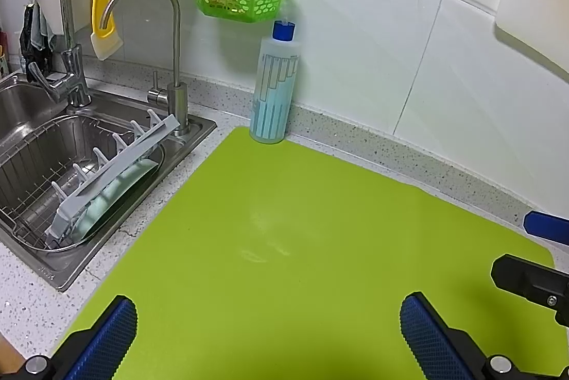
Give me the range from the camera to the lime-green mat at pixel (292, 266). Around 38.0 centimeters.
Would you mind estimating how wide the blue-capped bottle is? roughly 6.0 centimeters
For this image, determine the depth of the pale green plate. Close to 36.1 centimeters.
